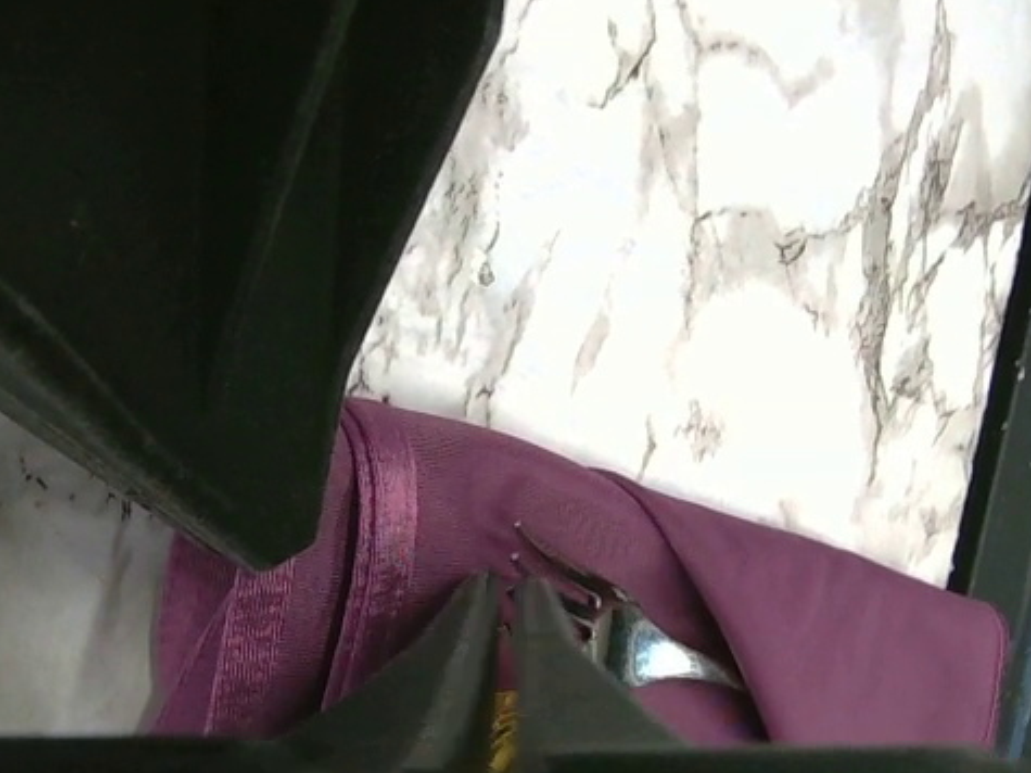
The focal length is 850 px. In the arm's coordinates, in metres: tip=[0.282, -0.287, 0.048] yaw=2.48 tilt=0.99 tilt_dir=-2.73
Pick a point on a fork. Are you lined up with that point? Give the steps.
Fork: pixel (637, 650)
Spot straight below the gripper: (425, 575)
Gap right in the picture ~ 0.045 m
Gap up in the picture ~ -0.019 m
Picture right, in the arm's axes = (cos(yaw), sin(yaw)) = (cos(2.48), sin(2.48)) = (-0.789, 0.614)
Picture up, in the arm's axes = (-sin(yaw), cos(yaw)) = (-0.614, -0.789)
Move = gap right * picture right + gap up * picture up = 0.045 * (-0.789, 0.614) + (-0.019) * (-0.614, -0.789) = (-0.024, 0.043) m
Target = tip + move = (0.282, -0.287) + (-0.024, 0.043) = (0.258, -0.244) m
Length of the move = sqrt((-0.024)**2 + 0.043**2) = 0.049 m
Lined up (within 0.02 m)? 0.049 >= 0.02, so no
